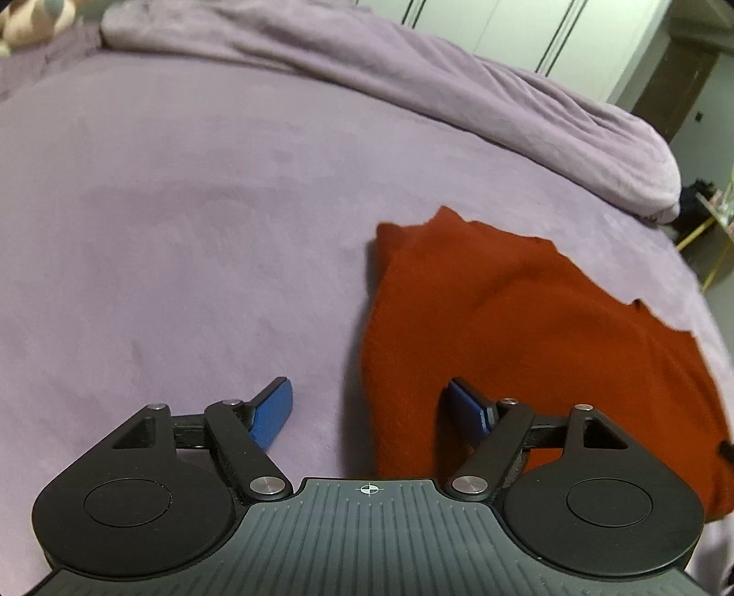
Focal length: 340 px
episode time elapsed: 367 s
Q1. I want to know how far point column 254, row 453 is from the camera. I need it in cm. Number only.
A1. 7.3

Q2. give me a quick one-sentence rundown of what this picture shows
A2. A black two-fingered gripper is in front of a rust-colored piece of fabric lying on a bed with a pale purple cover.

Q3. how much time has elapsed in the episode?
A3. 367 s

Q4. Which is farther away in this picture, the purple bedspread at column 183, row 220 or point column 242, row 361?
A4. purple bedspread at column 183, row 220

Q5. Estimate the distance from the camera to the red knit garment at column 527, row 330. I need it in cm. Number only.
A5. 19.1

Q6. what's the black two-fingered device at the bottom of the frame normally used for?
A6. It's a gripper, used to grasp and hold objects.

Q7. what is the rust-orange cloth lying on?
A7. It's lying on the pale purple bed cover.

Q8. Estimate the distance that separates the purple bedspread at column 183, row 220 and point column 291, row 452. I need it in cm. Number only.
A8. 16.7

